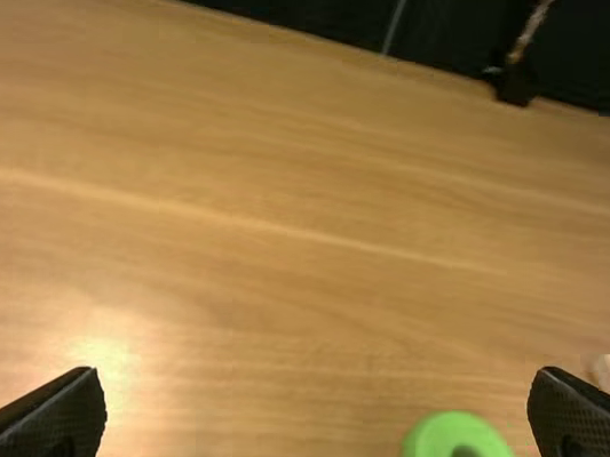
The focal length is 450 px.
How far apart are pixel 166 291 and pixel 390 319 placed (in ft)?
0.419

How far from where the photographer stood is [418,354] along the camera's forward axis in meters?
0.247

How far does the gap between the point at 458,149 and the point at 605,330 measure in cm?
20.8

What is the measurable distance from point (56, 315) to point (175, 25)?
1.223 ft

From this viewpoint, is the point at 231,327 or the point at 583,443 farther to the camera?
the point at 231,327

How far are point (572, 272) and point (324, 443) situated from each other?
246 millimetres

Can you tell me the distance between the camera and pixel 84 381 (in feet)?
0.247

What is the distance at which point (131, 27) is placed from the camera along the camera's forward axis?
0.456 metres

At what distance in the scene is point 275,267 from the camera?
26.9 cm

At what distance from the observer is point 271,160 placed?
34.8 cm

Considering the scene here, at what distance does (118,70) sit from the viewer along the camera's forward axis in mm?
391

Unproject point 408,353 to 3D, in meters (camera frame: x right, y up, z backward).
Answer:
(0.057, -0.070, -0.246)

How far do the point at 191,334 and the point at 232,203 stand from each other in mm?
104

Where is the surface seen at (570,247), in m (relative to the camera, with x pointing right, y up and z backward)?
(0.215, -0.015, -0.358)

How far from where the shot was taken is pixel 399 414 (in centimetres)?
21.8

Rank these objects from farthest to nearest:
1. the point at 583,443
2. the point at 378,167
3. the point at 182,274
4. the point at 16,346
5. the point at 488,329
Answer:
1. the point at 378,167
2. the point at 488,329
3. the point at 182,274
4. the point at 16,346
5. the point at 583,443

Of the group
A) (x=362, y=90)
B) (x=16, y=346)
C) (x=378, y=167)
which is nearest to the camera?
(x=16, y=346)

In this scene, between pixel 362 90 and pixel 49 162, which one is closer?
pixel 49 162

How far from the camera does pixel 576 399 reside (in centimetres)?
6.9

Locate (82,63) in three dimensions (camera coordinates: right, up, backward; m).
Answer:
(-0.189, 0.141, -0.385)

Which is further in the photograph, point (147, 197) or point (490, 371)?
point (147, 197)

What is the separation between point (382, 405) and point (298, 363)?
0.047 m

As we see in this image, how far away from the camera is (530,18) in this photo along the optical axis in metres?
0.530
